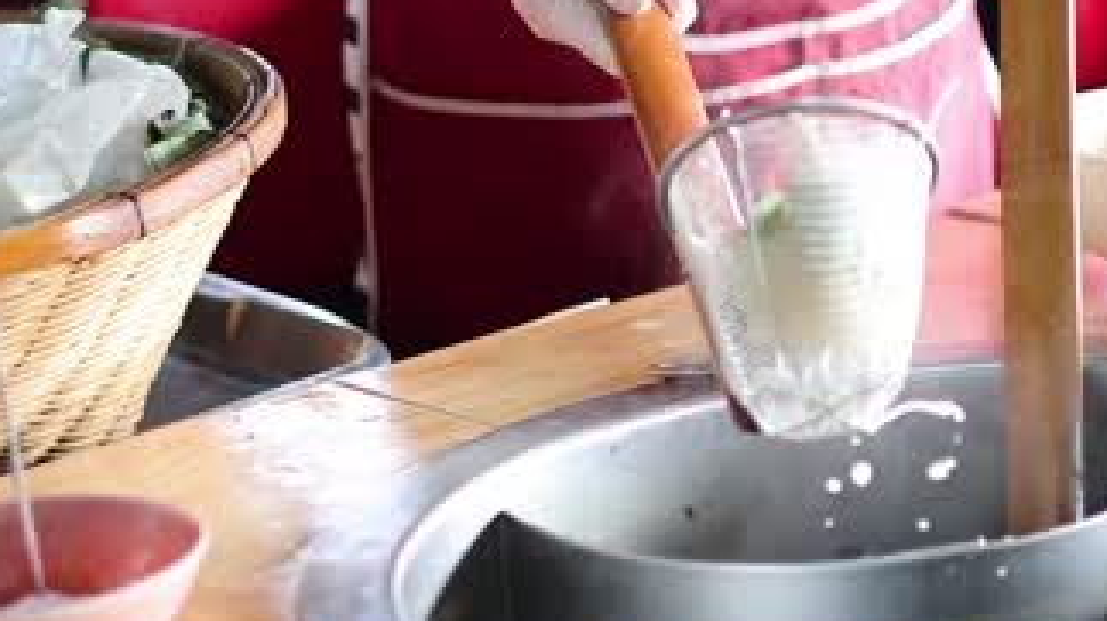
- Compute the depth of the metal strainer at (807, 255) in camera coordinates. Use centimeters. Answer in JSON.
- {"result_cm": 168.5}
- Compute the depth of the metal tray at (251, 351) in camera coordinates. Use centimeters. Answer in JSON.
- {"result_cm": 217.0}
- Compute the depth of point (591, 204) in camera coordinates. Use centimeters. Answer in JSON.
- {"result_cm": 250.3}
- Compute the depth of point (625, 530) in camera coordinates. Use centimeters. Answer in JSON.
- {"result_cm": 185.5}
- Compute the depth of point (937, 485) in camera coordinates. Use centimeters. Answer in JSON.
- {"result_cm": 191.4}
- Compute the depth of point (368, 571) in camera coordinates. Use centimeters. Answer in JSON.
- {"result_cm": 167.6}
